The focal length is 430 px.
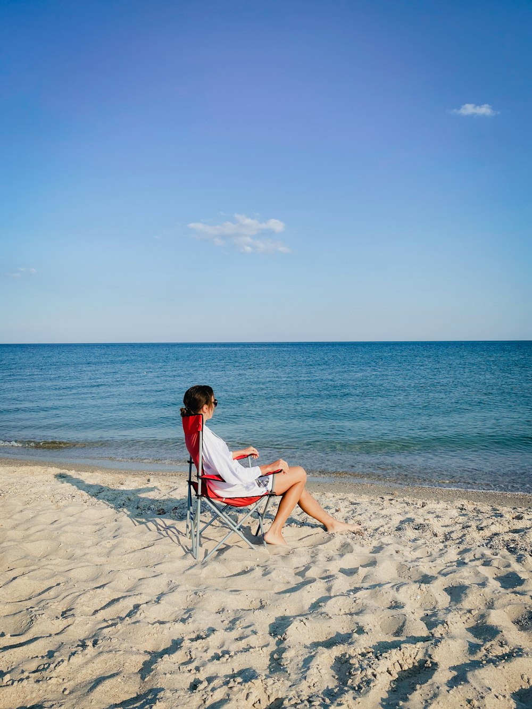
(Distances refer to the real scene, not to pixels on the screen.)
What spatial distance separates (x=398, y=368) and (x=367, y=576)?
116ft

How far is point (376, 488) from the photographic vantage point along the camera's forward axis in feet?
25.0

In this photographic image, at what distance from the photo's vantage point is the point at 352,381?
2589 cm

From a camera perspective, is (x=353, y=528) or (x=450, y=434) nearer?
(x=353, y=528)

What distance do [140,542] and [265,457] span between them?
5.39 meters

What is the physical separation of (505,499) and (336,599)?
4952 mm

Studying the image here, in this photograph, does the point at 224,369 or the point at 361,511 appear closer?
the point at 361,511

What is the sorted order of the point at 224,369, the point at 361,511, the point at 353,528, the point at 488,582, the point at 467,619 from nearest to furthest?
1. the point at 467,619
2. the point at 488,582
3. the point at 353,528
4. the point at 361,511
5. the point at 224,369

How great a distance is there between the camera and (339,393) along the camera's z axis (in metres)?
20.1

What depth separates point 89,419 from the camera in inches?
556

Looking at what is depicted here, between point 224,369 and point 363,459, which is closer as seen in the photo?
point 363,459

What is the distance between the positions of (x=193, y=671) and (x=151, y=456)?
8.01 meters

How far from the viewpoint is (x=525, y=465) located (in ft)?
28.7

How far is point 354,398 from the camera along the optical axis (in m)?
18.5

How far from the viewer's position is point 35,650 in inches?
99.0

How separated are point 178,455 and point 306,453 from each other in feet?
9.81

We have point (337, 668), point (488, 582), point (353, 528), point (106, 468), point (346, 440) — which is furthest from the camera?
point (346, 440)

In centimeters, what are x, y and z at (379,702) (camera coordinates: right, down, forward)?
(58, 178, 221)

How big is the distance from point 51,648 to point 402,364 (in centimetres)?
4297

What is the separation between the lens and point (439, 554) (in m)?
4.22

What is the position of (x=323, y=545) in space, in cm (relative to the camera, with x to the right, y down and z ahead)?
(59, 195, 441)

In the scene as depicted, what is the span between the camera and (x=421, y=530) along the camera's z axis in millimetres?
4938

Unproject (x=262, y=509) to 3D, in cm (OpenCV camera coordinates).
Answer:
(-5, 205, 570)
